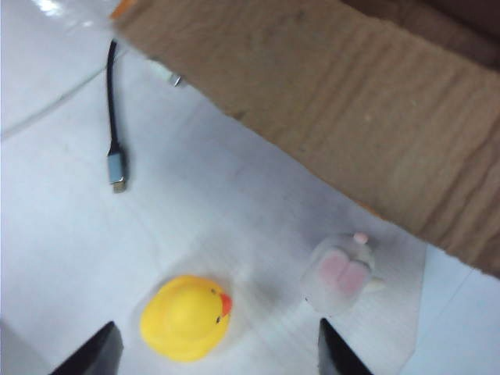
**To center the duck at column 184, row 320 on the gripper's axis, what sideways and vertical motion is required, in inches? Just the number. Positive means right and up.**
-1.1, -2.8

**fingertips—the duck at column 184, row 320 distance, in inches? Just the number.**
3.7

